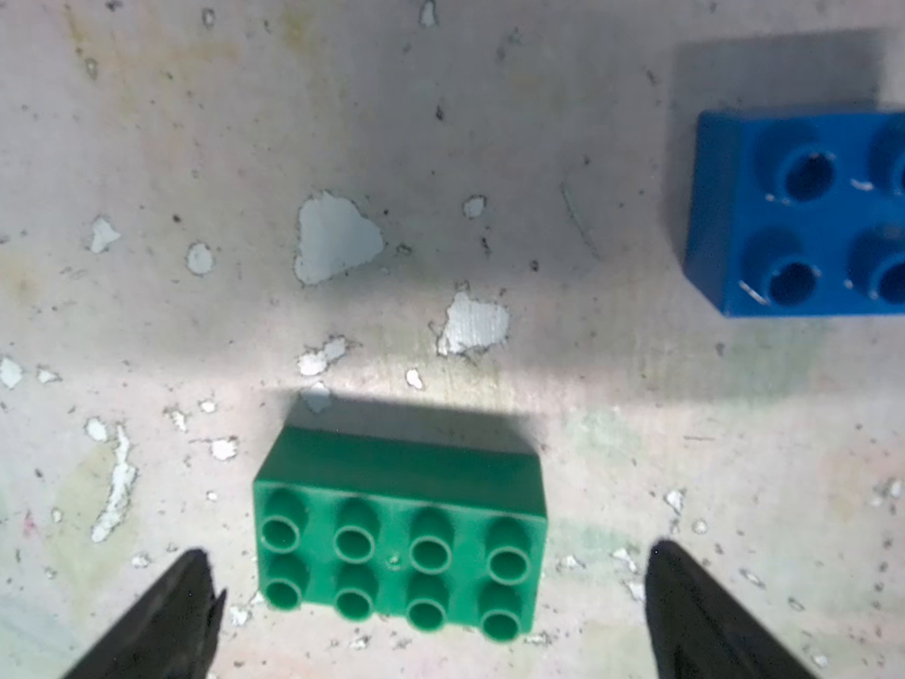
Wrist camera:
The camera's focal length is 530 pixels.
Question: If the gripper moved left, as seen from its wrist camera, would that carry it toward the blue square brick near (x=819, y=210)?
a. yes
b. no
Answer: b. no

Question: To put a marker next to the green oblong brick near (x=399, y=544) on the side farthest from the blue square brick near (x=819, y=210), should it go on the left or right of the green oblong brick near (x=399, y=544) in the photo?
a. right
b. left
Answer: b. left

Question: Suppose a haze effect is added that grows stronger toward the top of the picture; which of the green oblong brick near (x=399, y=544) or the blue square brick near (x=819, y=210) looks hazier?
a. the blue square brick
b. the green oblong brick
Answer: a. the blue square brick

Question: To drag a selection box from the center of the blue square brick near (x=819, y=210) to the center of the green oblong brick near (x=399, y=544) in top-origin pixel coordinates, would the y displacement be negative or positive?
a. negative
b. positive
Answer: b. positive

